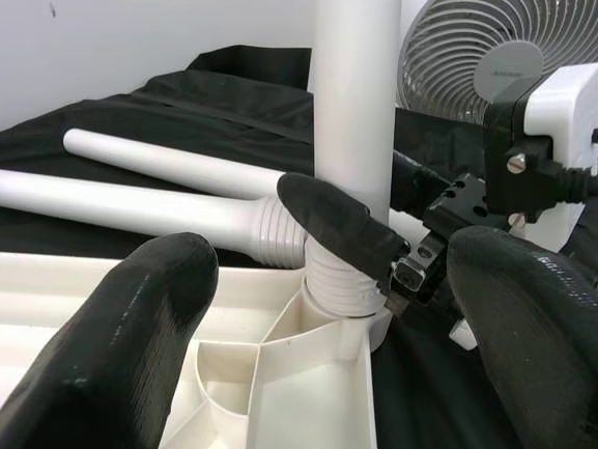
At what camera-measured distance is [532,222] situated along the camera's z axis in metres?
0.176

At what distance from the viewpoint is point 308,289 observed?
24.9 cm

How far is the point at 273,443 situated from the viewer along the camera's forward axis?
0.212 metres

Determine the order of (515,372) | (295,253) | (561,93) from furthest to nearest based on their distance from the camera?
1. (295,253)
2. (561,93)
3. (515,372)

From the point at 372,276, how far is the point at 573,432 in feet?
0.462

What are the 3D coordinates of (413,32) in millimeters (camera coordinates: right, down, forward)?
(135, -227, 498)

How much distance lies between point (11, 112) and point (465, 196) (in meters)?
0.465

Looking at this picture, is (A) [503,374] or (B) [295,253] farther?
(B) [295,253]

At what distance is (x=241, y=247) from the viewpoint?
11.76 inches

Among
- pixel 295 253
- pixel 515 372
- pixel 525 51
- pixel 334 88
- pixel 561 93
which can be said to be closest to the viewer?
pixel 515 372

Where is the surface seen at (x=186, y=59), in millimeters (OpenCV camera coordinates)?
(-172, -252, 639)

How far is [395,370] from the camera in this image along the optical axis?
250mm

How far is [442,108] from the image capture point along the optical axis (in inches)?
21.99

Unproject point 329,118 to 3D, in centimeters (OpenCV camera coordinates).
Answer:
(1.5, -5.3, 21.0)

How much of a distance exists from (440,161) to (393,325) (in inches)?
11.71

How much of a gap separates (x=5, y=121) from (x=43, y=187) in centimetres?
16.1

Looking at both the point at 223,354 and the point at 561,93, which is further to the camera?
the point at 223,354

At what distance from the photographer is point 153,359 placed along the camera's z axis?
0.217ft

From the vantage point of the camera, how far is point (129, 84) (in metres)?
0.563

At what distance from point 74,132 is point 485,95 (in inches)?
18.97

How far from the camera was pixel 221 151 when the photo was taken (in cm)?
46.7

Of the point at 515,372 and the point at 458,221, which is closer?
the point at 515,372

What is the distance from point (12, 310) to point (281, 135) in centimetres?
32.4
